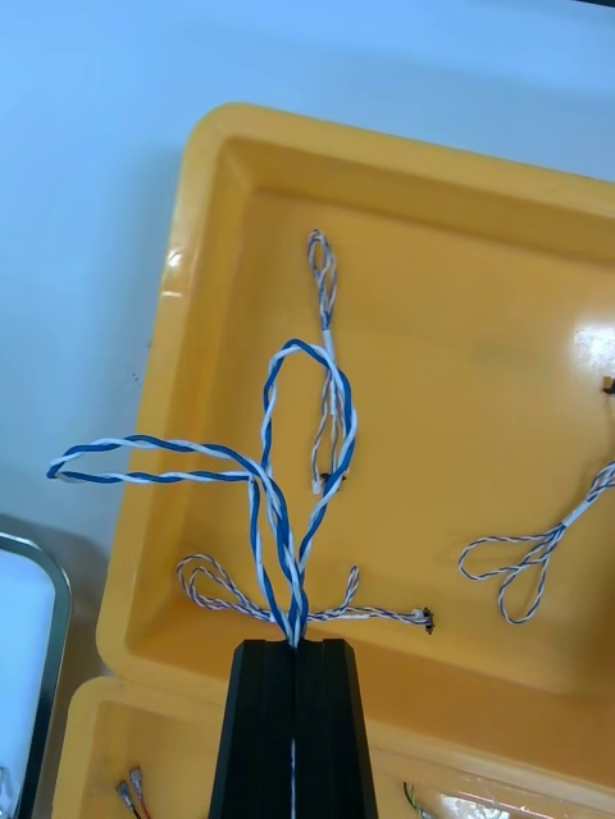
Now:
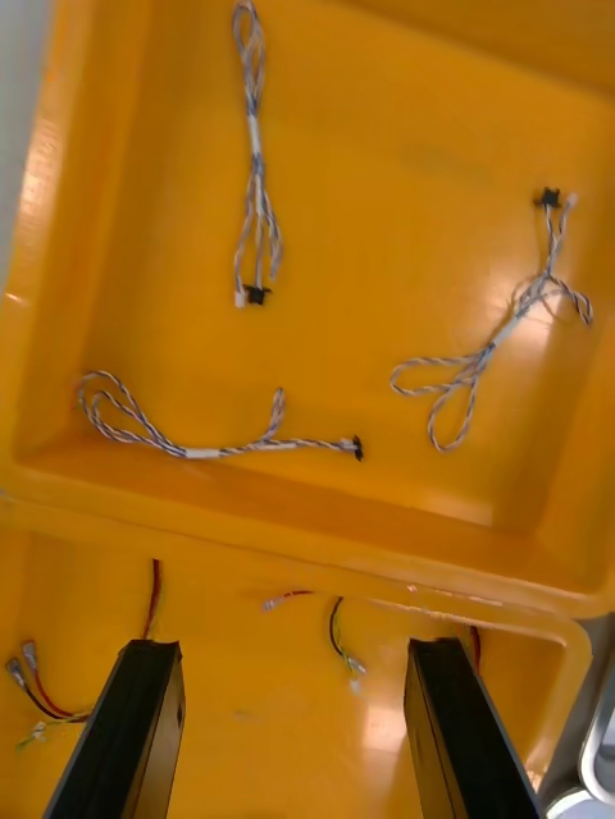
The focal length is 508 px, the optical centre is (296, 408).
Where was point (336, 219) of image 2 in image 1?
[405, 414]
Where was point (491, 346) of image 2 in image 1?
[561, 527]
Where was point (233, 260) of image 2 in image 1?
[311, 452]
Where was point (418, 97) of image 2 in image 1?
[481, 302]
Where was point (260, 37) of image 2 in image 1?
[333, 262]
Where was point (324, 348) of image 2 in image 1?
[395, 528]
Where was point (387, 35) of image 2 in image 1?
[450, 249]
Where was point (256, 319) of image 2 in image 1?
[332, 503]
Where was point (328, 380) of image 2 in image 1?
[399, 557]
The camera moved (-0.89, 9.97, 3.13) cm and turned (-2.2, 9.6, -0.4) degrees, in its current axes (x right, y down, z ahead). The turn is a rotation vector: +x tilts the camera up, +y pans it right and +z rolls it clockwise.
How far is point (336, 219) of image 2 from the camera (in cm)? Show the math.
In image 1: (405, 414)
Lens distortion: small
With the camera's turn undone = (405, 414) rotated by (2.2, -9.6, 0.4) degrees = (318, 395)
Shift in y = 395 - 219 = 176 px
Pixels from centre = 395 - 408 = -13 px
Depth = (focal length · move down - pixels from centre · move ahead) / shift = (508 · 9.97 - (-13) · 3.13) / 176 = (5064.76 - (-40.69)) / 176 = 5105.45 / 176 = 29.0 cm
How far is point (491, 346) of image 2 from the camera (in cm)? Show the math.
In image 1: (561, 527)
Lens distortion: small
With the camera's turn undone = (561, 527) rotated by (2.2, -9.6, 0.4) degrees = (458, 501)
Shift in y = 501 - 346 = 155 px
Pixels from centre = 501 - 408 = 93 px
Depth = (focal length · move down - pixels from centre · move ahead) / shift = (508 · 9.97 - 93 · 3.13) / 155 = (5064.76 - 291.09) / 155 = 4773.67 / 155 = 30.8 cm
